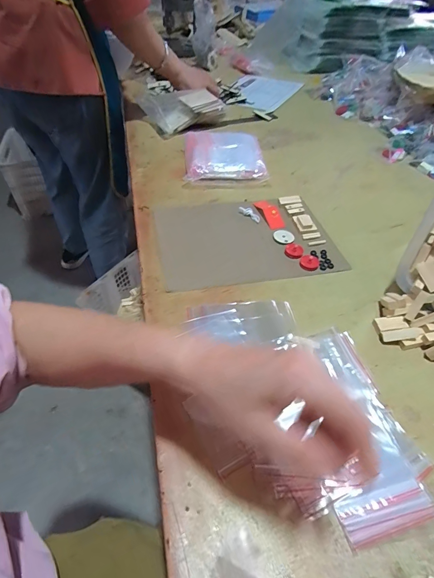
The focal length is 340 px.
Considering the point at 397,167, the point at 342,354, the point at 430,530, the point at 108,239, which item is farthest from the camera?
the point at 108,239

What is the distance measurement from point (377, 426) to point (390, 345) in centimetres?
12.2

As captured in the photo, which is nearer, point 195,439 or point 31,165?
point 195,439

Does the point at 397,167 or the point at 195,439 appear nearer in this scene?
the point at 195,439

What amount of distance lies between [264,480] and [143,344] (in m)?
0.17

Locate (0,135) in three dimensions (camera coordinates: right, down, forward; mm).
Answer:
(-1046, -742, 1624)

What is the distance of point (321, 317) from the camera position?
45.7 cm

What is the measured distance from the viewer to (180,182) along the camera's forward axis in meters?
0.70

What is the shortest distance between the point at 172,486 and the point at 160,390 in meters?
0.09

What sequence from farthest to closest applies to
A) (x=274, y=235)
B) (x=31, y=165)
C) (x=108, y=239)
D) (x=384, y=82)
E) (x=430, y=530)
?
(x=31, y=165)
(x=108, y=239)
(x=384, y=82)
(x=274, y=235)
(x=430, y=530)

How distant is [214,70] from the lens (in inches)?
54.22

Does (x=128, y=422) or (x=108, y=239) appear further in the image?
(x=108, y=239)

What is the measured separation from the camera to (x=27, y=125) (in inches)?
37.86

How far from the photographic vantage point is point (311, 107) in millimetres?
1029

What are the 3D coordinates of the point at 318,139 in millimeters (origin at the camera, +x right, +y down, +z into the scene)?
(261, -387, 865)

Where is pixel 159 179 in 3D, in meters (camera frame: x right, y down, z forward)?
(-0.122, -0.233, 0.715)

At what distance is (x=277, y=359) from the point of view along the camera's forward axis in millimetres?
223

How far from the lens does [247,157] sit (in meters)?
0.72

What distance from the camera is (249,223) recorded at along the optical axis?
1.976 ft

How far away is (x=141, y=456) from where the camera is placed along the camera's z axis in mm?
1031

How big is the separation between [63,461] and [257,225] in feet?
3.03

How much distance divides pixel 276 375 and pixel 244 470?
0.16 meters

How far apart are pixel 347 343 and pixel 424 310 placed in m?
0.12
